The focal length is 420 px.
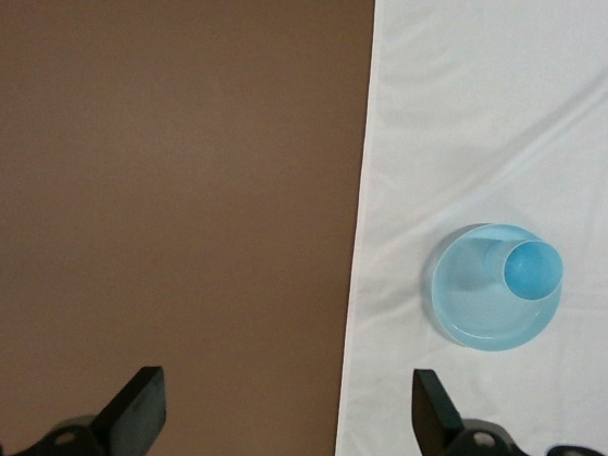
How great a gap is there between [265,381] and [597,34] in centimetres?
67.4

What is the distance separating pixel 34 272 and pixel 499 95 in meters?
0.71

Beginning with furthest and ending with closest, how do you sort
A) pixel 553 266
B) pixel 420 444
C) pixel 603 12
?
1. pixel 603 12
2. pixel 553 266
3. pixel 420 444

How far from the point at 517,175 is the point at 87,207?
0.61 metres

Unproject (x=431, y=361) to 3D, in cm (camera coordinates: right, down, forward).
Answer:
(18.9, 19.8, 61.6)

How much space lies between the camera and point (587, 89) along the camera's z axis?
0.57 meters

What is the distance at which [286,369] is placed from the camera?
2.050 feet

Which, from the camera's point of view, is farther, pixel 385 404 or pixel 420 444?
pixel 385 404

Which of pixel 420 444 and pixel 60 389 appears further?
pixel 60 389

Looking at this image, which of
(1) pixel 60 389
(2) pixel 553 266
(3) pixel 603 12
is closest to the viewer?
(2) pixel 553 266

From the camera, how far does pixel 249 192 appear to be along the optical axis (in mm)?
599

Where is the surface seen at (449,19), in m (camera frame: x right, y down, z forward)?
(0.197, -0.283, 0.565)

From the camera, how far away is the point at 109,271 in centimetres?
61.7

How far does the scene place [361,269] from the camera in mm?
604

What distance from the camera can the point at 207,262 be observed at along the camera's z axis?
0.61 meters

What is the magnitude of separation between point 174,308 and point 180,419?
0.17 meters

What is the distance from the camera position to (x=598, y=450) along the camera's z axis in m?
0.62

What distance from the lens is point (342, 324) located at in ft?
2.02

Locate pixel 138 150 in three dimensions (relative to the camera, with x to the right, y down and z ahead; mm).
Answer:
(-232, -108, 597)

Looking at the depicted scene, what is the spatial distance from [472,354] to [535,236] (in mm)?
194

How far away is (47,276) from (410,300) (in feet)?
1.74

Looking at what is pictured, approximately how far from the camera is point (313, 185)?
595 millimetres

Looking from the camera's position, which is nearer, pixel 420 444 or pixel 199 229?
pixel 420 444
